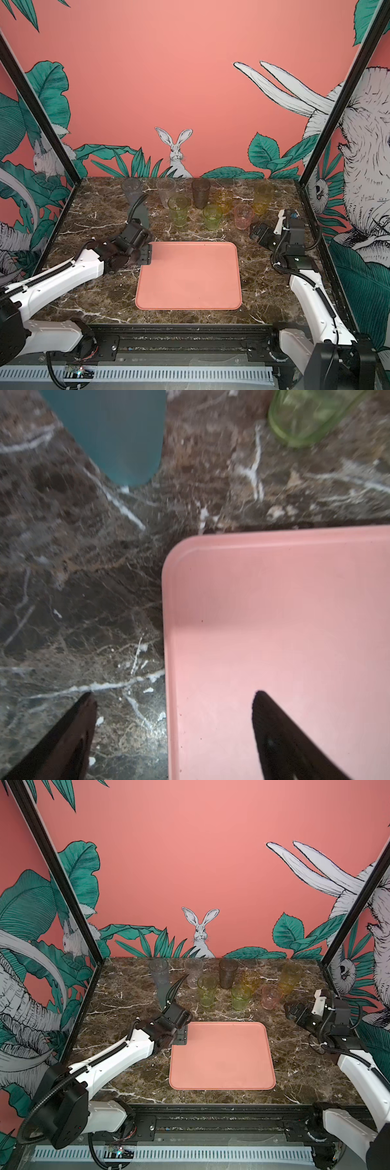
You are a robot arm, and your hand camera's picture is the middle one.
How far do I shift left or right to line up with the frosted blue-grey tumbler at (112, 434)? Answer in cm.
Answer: Just about 3.4 centimeters to the left.
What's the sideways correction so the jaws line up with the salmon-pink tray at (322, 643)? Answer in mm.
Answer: That's 133 millimeters to the right.
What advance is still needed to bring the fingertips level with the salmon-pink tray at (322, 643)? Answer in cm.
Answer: 8.4 centimeters in the pointing direction.
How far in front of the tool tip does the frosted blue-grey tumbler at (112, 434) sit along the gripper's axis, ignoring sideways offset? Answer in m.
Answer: Around 0.096 meters forward.
